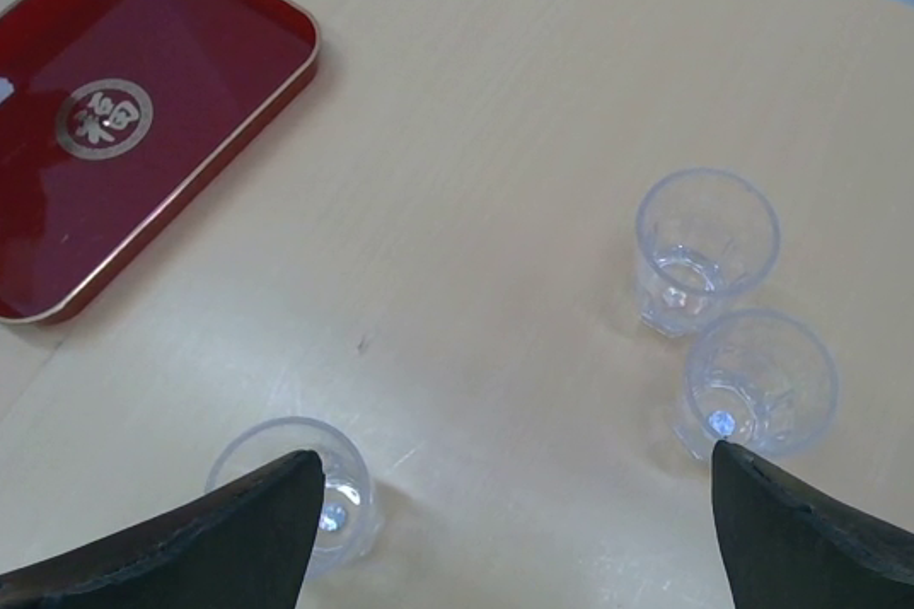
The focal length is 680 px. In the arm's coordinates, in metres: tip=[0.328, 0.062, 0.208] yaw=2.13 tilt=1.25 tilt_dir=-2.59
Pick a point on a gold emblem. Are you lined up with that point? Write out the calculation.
Gold emblem: at (104, 118)
Going straight down, the gripper lands at: (517, 557)
Offset right in the picture ≈ -0.240 m
Offset up in the picture ≈ 0.244 m
Picture right, in the arm's axes = (cos(yaw), sin(yaw)) = (cos(2.13), sin(2.13)) = (-0.531, 0.848)
Picture up, in the arm's axes = (-sin(yaw), cos(yaw)) = (-0.848, -0.531)
Move = offset right × picture right + offset up × picture up = -0.240 × (-0.531, 0.848) + 0.244 × (-0.848, -0.531) = (-0.079, -0.333) m
Target = tip + move = (0.328, 0.062) + (-0.079, -0.333) = (0.249, -0.271) m
Length of the move = √((-0.079)² + (-0.333)²) = 0.342 m
Lined up (within 0.02 m)? 0.342 ≥ 0.02, so no
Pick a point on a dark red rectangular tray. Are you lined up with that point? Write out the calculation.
Dark red rectangular tray: at (138, 70)
Going straight down, the gripper lands at: (517, 557)
Offset right in the picture ≈ -0.227 m
Offset up in the picture ≈ 0.278 m
Picture right, in the arm's axes = (cos(yaw), sin(yaw)) = (cos(2.13), sin(2.13)) = (-0.531, 0.848)
Picture up, in the arm's axes = (-sin(yaw), cos(yaw)) = (-0.848, -0.531)
Move = offset right × picture right + offset up × picture up = -0.227 × (-0.531, 0.848) + 0.278 × (-0.848, -0.531) = (-0.115, -0.340) m
Target = tip + move = (0.328, 0.062) + (-0.115, -0.340) = (0.213, -0.278) m
Length of the move = √((-0.115)² + (-0.340)²) = 0.359 m
Lined up (within 0.02 m)? 0.359 ≥ 0.02, so no
